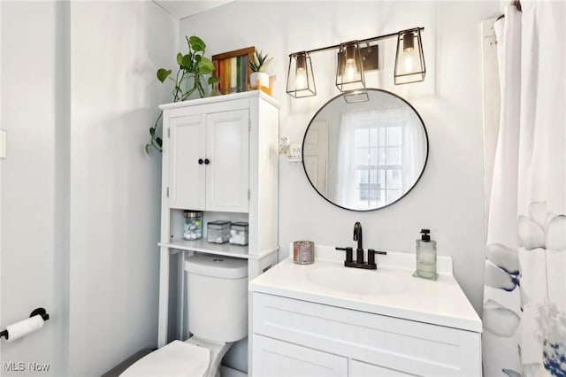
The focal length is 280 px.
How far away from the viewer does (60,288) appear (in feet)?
4.56

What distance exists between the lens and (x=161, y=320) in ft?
5.60

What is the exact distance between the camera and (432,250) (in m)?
1.27

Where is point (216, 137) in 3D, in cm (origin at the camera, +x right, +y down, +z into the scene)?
(-38, -29, 158)

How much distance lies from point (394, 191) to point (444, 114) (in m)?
0.43

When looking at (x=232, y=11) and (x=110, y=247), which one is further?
(x=232, y=11)

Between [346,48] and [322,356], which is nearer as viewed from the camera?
[322,356]

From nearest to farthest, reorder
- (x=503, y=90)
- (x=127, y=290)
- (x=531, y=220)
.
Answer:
(x=531, y=220) < (x=503, y=90) < (x=127, y=290)

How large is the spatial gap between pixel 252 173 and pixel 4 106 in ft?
3.59

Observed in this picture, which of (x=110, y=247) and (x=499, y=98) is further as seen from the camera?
(x=110, y=247)

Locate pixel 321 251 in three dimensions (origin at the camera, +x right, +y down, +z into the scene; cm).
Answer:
(21, 35, 157)

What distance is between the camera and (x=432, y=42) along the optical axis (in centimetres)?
138

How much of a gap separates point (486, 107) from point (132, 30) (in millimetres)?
1969

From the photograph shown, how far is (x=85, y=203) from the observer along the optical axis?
144cm

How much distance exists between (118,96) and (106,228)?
753 millimetres

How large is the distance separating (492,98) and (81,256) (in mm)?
2101

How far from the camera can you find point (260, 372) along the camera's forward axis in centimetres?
115

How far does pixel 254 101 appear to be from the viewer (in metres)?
1.48

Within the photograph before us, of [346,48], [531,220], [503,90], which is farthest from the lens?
[346,48]

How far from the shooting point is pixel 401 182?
141cm

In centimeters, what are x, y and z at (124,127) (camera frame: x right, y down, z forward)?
(-93, -36, 165)

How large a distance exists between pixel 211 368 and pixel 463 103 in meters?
1.81

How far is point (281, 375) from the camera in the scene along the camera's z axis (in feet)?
3.66
